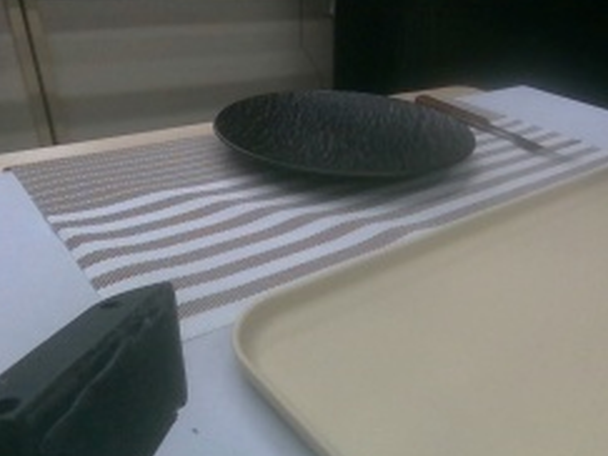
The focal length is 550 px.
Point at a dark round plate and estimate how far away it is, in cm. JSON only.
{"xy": [341, 134], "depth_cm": 47.0}
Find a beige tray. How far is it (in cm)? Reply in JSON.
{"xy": [474, 364], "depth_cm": 23.8}
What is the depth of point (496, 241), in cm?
33.6
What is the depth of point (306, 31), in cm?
172.9
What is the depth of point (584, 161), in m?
0.487
